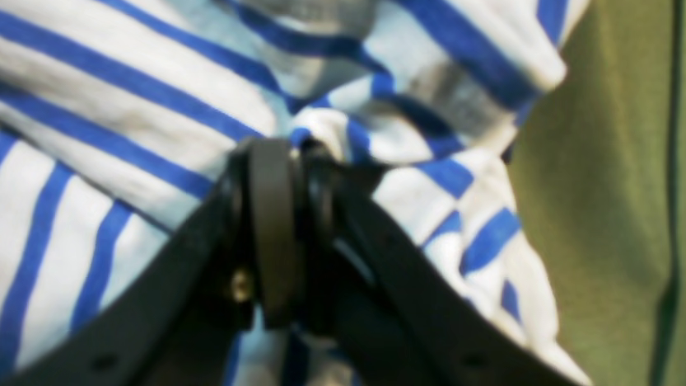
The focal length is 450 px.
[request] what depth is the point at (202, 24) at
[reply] 12 cm.
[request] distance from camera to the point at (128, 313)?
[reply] 6 cm.
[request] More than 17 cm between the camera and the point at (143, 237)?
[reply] No.
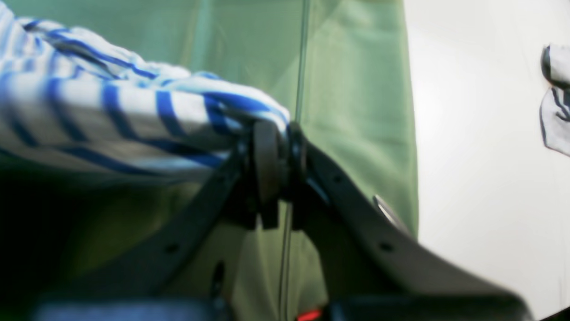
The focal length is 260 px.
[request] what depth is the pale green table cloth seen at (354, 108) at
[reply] 34 cm.
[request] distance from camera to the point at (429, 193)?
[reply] 35 cm.
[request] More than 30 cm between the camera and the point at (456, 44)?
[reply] Yes.
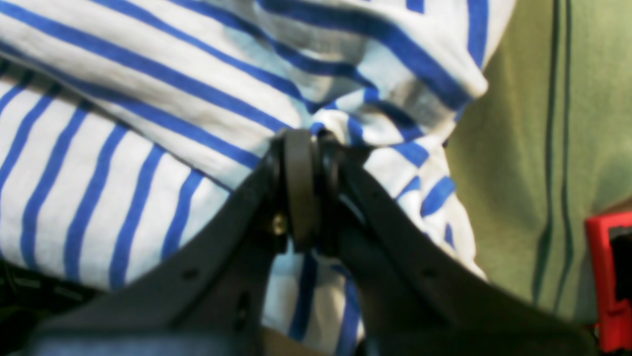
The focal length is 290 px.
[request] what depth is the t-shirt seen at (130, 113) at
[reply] 12 cm.
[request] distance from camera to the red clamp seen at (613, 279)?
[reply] 12 cm.
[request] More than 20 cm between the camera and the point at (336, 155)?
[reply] No.
